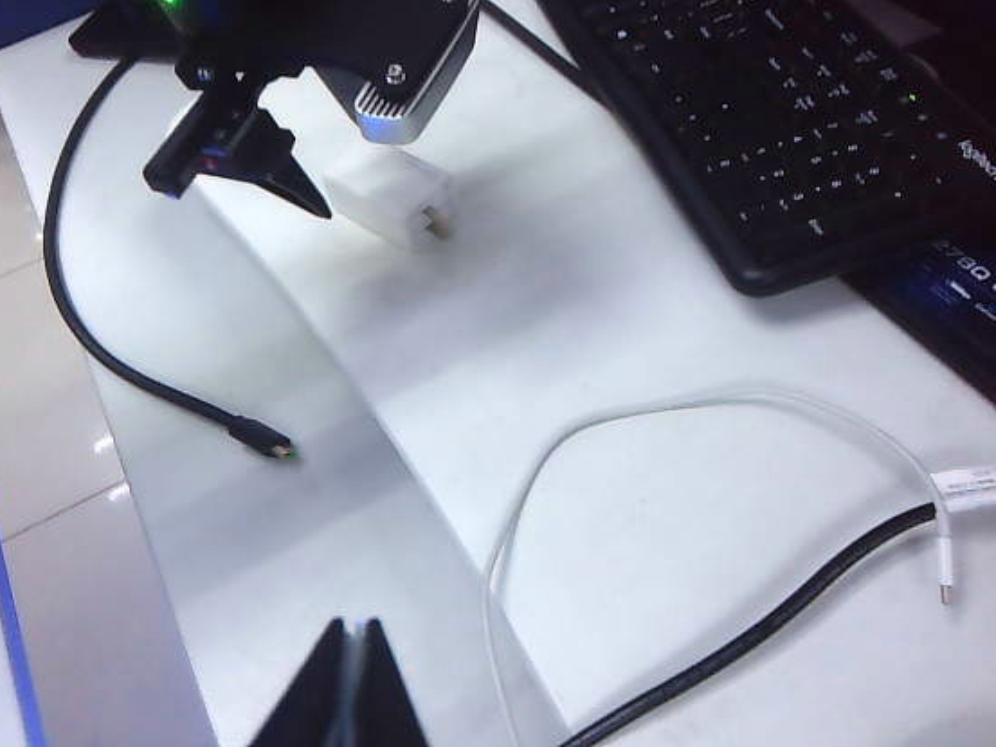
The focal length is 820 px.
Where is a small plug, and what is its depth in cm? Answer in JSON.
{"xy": [263, 438], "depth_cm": 46.1}
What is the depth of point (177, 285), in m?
0.56
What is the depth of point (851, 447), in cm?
36.8
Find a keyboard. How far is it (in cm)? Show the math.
Position in the image: (744, 63)
Edge pixels: (642, 148), (847, 5)
Span in the image = √((847 − 642)² + (148 − 5)²) = 250 px
Physical span ≈ 15.4 cm
Distance from the camera = focal length × physical span ÷ span in the image = 820 × 15.4 ÷ 250 = 50.5 cm
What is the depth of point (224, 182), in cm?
54.9
